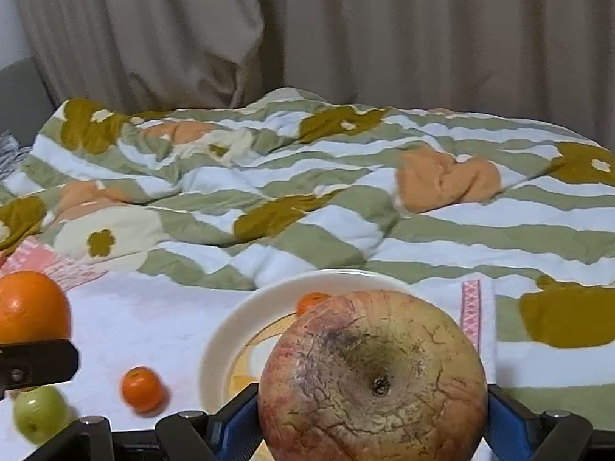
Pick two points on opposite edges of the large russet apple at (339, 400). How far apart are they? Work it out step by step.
Physical span ≈ 6.0 cm
Endpoints: (258, 400), (486, 400)
Span in the image = 486 − 258 = 228 px
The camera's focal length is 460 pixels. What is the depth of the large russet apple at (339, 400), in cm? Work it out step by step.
Distance = focal length × physical span ÷ span in the image = 460 × 6.0 ÷ 228 = 12.1 cm
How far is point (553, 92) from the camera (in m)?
1.265
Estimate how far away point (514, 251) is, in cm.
74.7
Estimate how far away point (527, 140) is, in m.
1.059
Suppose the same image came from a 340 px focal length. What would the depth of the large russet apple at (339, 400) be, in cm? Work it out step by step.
Distance = focal length × physical span ÷ span in the image = 340 × 6.0 ÷ 228 = 8.9 cm
